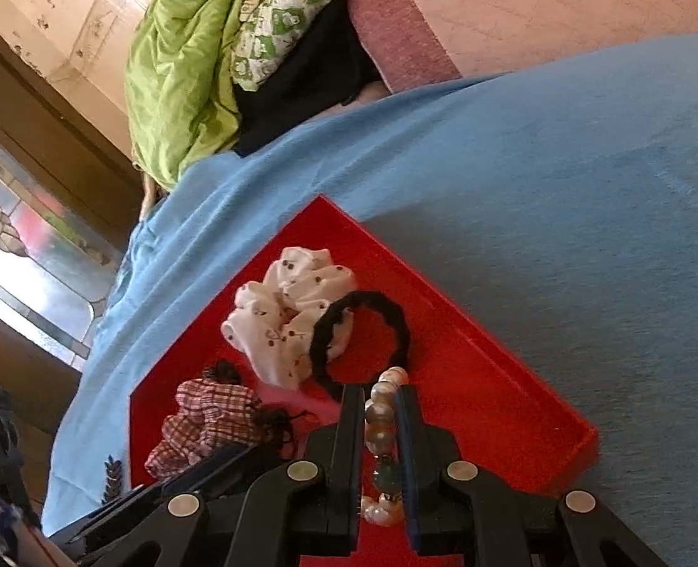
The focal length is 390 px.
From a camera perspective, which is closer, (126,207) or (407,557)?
(407,557)

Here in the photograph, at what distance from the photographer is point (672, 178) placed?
14.3 cm

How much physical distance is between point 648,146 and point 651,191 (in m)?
0.04

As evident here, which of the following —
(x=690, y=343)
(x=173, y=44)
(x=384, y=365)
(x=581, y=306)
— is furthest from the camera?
(x=173, y=44)

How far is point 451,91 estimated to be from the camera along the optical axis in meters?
0.36

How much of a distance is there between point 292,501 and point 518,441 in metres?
0.10

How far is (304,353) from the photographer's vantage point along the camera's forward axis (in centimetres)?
20.9

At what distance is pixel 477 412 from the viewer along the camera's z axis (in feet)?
0.48

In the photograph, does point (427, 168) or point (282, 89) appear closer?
point (427, 168)

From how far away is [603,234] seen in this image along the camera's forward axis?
157 millimetres

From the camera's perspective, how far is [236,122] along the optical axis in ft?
1.81

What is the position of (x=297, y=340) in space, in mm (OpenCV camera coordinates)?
(-28, 31, 207)

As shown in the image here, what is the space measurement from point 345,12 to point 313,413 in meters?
0.45

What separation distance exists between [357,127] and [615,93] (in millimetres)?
262

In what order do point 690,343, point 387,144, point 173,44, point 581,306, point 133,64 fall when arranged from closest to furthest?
point 690,343
point 581,306
point 387,144
point 173,44
point 133,64

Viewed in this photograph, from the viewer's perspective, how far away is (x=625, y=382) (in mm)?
116

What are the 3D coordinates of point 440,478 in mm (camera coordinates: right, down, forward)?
(19, 42, 73)

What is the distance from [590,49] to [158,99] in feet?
1.94

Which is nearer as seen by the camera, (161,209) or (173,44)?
(173,44)

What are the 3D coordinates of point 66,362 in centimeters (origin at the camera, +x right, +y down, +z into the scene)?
(-75.0, 19.7, 79.5)

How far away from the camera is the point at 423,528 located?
2.44 inches

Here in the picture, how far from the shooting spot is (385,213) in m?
0.28

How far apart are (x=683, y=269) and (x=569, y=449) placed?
9.3cm
